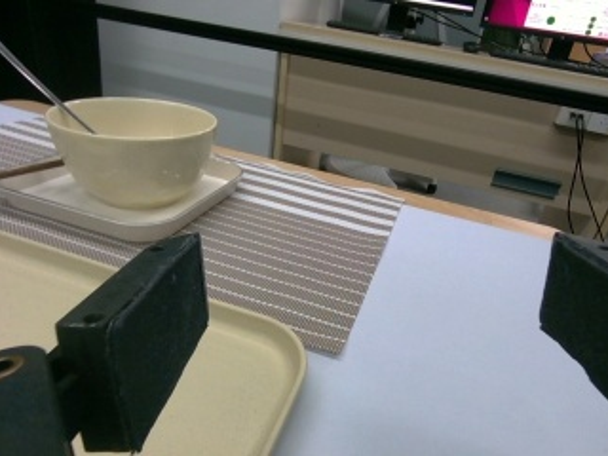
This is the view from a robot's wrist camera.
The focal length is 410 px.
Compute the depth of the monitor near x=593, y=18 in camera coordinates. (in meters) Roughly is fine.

1.29 meters.

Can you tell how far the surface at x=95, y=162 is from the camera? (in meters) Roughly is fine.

Approximately 0.29 meters.

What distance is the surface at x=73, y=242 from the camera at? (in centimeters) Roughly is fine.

It's roughly 29 centimeters from the lens.

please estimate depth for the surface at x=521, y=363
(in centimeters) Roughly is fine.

Roughly 23 centimeters from the viewpoint.

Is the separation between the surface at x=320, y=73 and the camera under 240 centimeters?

yes

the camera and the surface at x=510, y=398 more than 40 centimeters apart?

no

